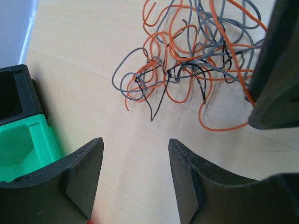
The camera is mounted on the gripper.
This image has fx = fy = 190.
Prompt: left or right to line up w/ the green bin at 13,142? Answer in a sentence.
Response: The green bin at 13,142 lies to the gripper's left.

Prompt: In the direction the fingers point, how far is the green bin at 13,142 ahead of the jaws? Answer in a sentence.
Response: Counting only the direction the gripper points, the green bin at 13,142 is ahead of the jaw tips by 10.5 cm.

